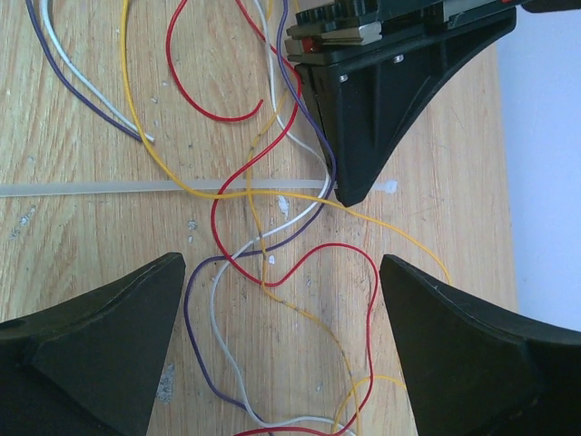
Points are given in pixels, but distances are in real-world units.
The distance separating the spot at pixel column 229, row 214 and the spot at pixel column 296, row 242 is roughly 5.3 centimetres.
The spot at pixel column 313, row 91 is at a depth of 18.3 centimetres.
Looking at the spot at pixel column 519, row 389 and the spot at pixel column 566, row 203, the one further back is the spot at pixel column 566, row 203.
